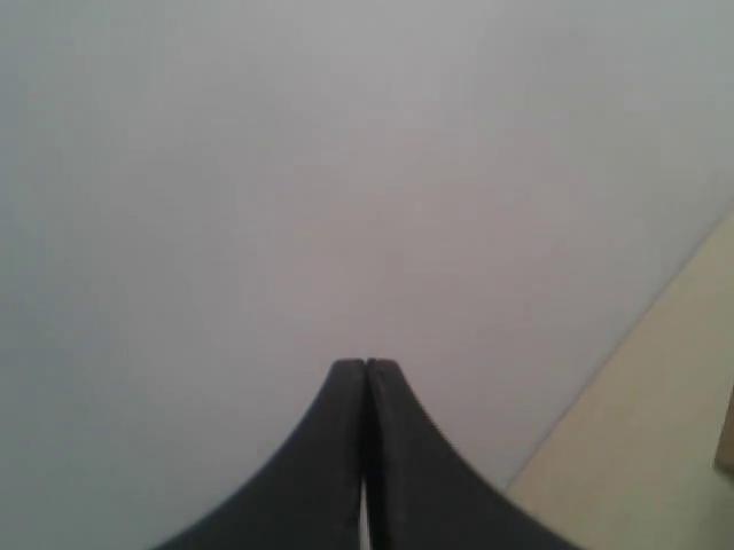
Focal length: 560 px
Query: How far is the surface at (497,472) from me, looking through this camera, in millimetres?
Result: Somewhere near 731 millimetres.
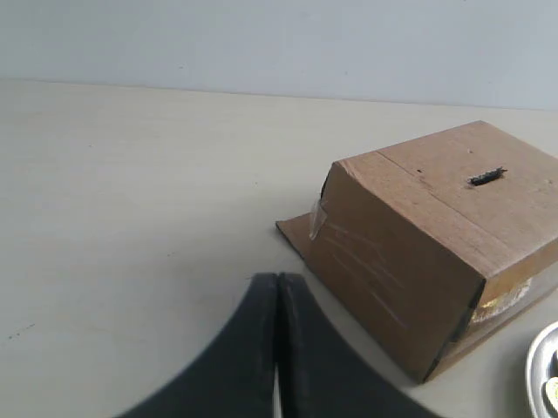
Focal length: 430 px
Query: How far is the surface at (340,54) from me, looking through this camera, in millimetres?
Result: Somewhere near 649 millimetres.
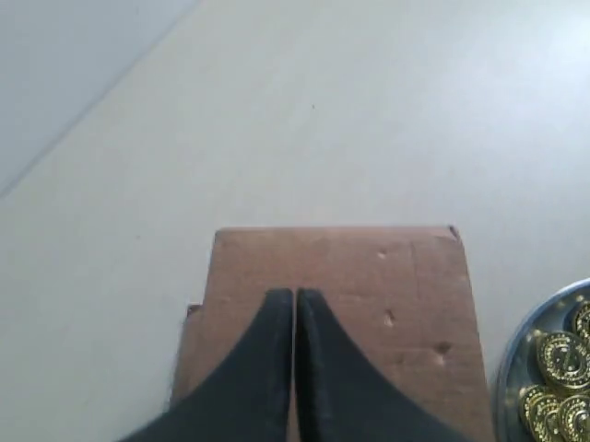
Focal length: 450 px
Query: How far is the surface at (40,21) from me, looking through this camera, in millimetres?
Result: Somewhere near 412 millimetres.
